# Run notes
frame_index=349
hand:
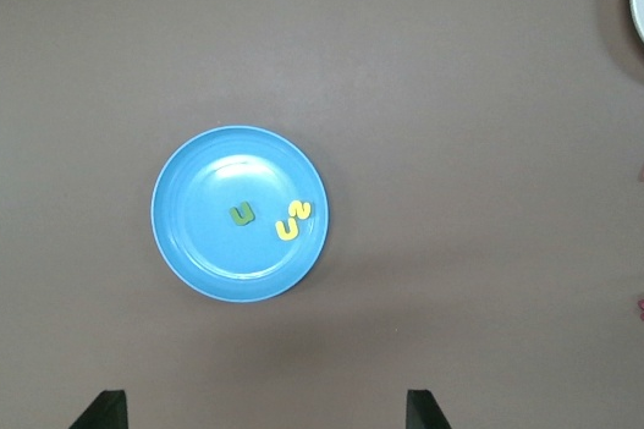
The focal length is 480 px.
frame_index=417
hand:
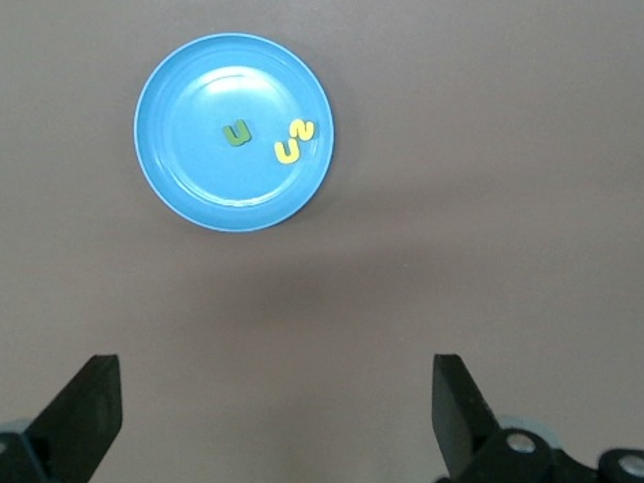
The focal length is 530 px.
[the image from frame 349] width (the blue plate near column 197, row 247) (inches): 7.9
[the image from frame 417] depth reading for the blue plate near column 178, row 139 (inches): 21.4
